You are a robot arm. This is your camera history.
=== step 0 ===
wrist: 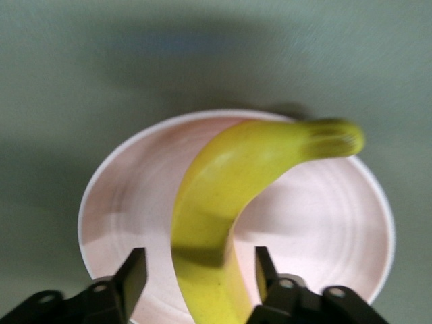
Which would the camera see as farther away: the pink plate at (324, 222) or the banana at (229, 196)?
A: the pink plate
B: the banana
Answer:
A
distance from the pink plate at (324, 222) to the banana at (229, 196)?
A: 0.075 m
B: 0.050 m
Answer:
A
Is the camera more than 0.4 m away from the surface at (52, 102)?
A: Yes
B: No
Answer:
B
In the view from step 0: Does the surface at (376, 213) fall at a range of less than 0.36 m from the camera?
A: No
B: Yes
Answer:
B
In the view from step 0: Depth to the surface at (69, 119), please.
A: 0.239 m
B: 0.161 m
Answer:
B
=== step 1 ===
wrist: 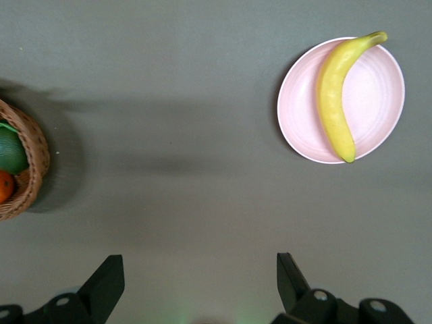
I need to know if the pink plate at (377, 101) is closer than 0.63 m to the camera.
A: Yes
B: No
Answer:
A
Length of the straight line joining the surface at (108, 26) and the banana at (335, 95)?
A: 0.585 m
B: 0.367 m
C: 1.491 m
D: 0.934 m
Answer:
B
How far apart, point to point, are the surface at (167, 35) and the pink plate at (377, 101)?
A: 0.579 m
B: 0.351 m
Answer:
B
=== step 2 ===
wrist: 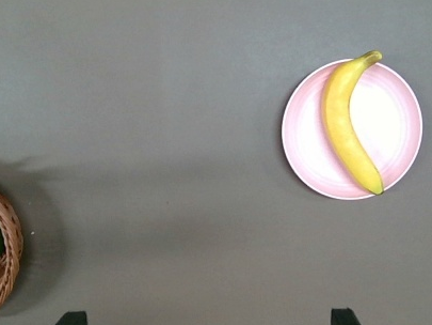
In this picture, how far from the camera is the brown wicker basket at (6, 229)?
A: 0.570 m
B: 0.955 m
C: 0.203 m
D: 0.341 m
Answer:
A
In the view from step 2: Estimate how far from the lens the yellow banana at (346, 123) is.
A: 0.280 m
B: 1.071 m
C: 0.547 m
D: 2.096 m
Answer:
C
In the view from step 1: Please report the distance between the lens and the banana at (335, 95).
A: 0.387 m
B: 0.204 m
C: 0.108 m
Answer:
A
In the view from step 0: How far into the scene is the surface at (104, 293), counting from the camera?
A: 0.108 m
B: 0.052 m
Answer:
A
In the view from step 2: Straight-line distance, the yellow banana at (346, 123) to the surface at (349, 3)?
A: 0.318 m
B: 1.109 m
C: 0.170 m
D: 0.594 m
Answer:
C
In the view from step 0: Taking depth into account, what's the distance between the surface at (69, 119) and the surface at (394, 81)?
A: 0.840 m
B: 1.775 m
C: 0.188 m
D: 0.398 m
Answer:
C
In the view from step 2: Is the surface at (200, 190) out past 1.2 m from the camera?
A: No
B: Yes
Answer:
A
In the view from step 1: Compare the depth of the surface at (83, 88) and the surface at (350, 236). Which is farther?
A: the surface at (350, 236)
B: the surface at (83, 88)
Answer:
A
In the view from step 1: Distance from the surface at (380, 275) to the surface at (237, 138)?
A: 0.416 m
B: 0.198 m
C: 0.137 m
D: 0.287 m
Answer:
A
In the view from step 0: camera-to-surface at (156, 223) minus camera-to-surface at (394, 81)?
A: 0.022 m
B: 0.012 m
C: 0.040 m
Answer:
C
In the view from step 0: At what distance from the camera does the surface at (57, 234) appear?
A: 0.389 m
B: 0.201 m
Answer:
B
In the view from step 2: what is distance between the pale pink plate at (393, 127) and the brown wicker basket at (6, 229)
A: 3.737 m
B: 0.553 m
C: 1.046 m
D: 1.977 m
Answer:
B
